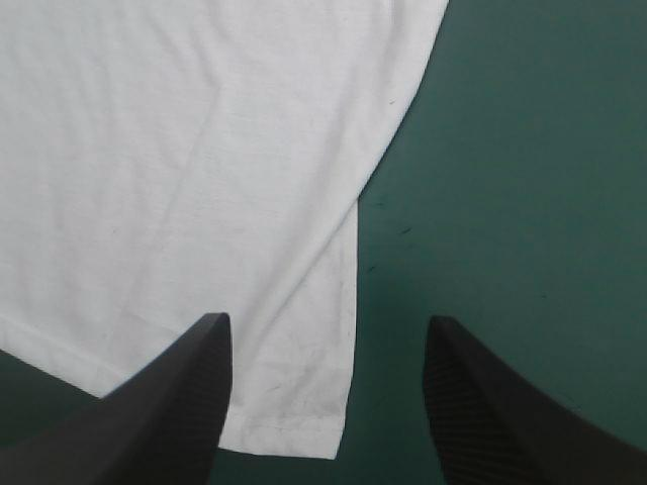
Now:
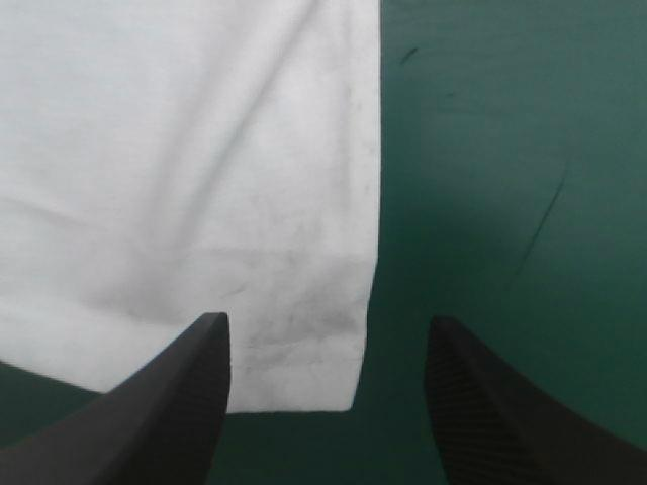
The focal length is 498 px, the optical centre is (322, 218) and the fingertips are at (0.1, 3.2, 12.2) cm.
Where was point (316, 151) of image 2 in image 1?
[324, 312]
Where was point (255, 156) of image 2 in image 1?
[293, 313]
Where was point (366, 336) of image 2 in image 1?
[345, 418]
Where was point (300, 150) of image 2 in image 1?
[316, 311]
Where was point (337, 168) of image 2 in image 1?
[334, 322]
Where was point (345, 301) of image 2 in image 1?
[335, 395]
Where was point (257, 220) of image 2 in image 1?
[291, 347]
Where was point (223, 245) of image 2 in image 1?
[272, 360]
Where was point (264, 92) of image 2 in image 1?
[301, 282]
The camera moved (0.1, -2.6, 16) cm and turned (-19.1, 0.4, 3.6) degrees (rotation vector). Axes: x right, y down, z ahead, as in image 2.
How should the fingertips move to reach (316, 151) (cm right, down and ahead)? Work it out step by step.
In image 1: (324, 312)
Lens distortion: small
With the camera's turn undone = (324, 312) rotated by (19.1, -0.4, -3.6) degrees = (321, 144)
Shift in y = 144 − 151 = -7 px, too small to triangulate
Estimated depth ≈ 15.5 cm
Right of the camera = (x − centre x) × depth ÷ focal length = (316 − 322) × 15.5 ÷ 498 = -0.2 cm
Down from the camera = (y − centre y) × depth ÷ focal length = (151 − 218) × 15.5 ÷ 498 = -2.1 cm
Offset = (right, down, depth) − fingertips = (-0.2, -2.1, 15.5) − (0.1, 3.2, 12.2) = (-0.3, -5.3, 3.3) cm
Would the fingertips close on that exact spot? no
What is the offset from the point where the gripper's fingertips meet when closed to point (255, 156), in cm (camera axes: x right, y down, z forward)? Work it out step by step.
In image 1: (293, 313)
Lens distortion: small
With the camera's turn undone = (293, 313) rotated by (19.1, -0.4, -3.6) degrees = (290, 147)
Shift in x = 290 − 255 = 35 px
Pixels from centre = 290 − 322 = -32 px
Depth = (focal length × move right − pixels from centre × move ahead) ÷ shift = (498 × 0.1 − (-32) × 16) ÷ 35 = (49.8 − (-512)) ÷ 35 = 561.8 ÷ 35 = 16.1 cm
Right of the camera = (x − centre x) × depth ÷ focal length = (255 − 322) × 16.1 ÷ 498 = -2.2 cm
Down from the camera = (y − centre y) × depth ÷ focal length = (156 − 218) × 16.1 ÷ 498 = -2.0 cm
Offset = (right, down, depth) − fingertips = (-2.2, -2.0, 16.1) − (0.1, 3.2, 12.2) = (-2.3, -5.2, 3.9) cm
Would the fingertips close on that exact spot? no
